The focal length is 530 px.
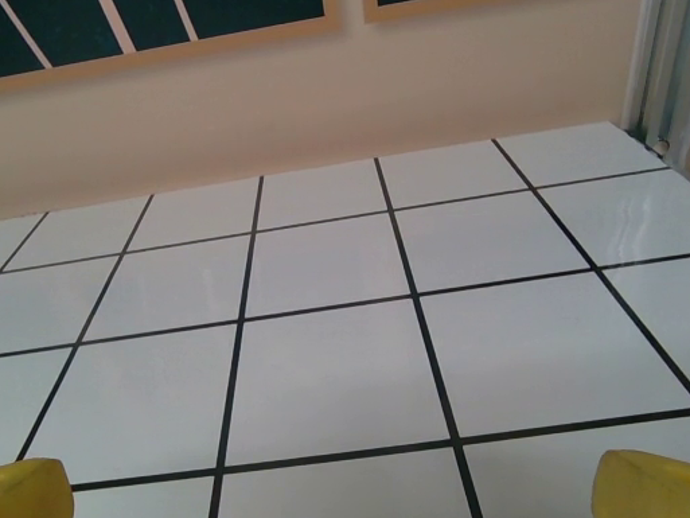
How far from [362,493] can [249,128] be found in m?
0.36

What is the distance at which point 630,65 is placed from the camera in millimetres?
472

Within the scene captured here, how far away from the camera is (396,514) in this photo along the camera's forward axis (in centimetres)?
19.3

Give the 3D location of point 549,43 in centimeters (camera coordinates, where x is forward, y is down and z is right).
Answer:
(45.8, -17.8, 16.9)

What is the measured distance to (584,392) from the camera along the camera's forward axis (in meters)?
0.23

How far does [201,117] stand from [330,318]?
26.4cm

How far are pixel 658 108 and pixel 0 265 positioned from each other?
0.55m

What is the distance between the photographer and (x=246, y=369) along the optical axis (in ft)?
0.88

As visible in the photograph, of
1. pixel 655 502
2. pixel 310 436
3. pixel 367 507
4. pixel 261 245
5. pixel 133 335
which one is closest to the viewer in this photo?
pixel 655 502

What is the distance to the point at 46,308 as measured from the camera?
0.34 m

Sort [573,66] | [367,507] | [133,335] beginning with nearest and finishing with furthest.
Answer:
[367,507]
[133,335]
[573,66]

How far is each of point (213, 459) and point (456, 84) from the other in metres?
0.37

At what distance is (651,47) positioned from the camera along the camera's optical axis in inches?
17.99

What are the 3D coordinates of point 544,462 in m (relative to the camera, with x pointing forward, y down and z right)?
(0.204, 0.078, 0.077)

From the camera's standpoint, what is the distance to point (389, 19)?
44.0 centimetres

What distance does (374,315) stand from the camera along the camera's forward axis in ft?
0.95

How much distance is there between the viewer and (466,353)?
0.26 meters

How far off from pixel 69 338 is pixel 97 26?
0.27m

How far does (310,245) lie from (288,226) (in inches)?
1.34

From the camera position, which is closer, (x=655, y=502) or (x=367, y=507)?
(x=655, y=502)

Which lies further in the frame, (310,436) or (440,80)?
(440,80)

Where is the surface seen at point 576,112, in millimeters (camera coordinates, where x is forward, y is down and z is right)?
(485, -129, 204)

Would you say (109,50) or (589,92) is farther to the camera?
(589,92)
